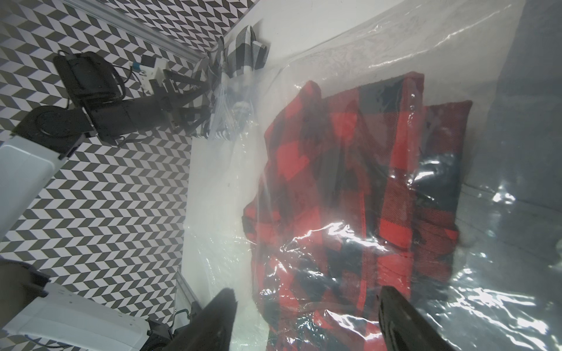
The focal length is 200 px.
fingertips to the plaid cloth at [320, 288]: 12 centimetres
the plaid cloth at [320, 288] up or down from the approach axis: down
